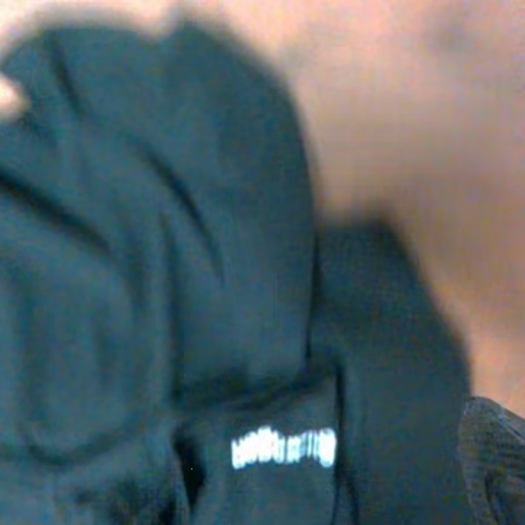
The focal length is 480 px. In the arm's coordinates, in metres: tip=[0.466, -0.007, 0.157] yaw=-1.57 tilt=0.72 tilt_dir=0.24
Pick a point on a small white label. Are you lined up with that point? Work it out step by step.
Small white label: pixel (264, 446)
Going straight down, the gripper lands at: (290, 407)
Gap right in the picture ≈ -0.013 m
Gap up in the picture ≈ -0.020 m
Picture right, in the arm's axes = (cos(yaw), sin(yaw)) = (cos(-1.57), sin(-1.57)) = (0.001, -1.000)
Picture up, in the arm's axes = (-sin(yaw), cos(yaw)) = (1.000, 0.001)
Move = gap right × picture right + gap up × picture up = -0.013 × (0.001, -1.000) + (-0.020) × (1.000, 0.001) = (-0.020, 0.013) m
New position = tip + move = (0.466, -0.007) + (-0.020, 0.013) = (0.446, 0.006) m
Length of the move = √((-0.020)² + 0.013²) = 0.024 m
Lined up (within 0.02 m)? 0.024 ≥ 0.02, so no
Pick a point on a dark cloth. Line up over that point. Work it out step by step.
Dark cloth: pixel (66, 255)
Going straight down, the gripper lands at: (290, 407)
Gap right in the picture ≈ -0.140 m
Gap up in the picture ≈ 0.091 m
Picture right, in the arm's axes = (cos(yaw), sin(yaw)) = (cos(-1.57), sin(-1.57)) = (0.001, -1.000)
Picture up, in the arm's axes = (-sin(yaw), cos(yaw)) = (1.000, 0.001)
Move = gap right × picture right + gap up × picture up = -0.140 × (0.001, -1.000) + 0.091 × (1.000, 0.001) = (0.091, 0.140) m
New position = tip + move = (0.466, -0.007) + (0.091, 0.140) = (0.557, 0.133) m
Length of the move = √(0.091² + 0.140²) = 0.167 m
Lined up before the move (within 0.02 m)? 0.167 ≥ 0.02, so no
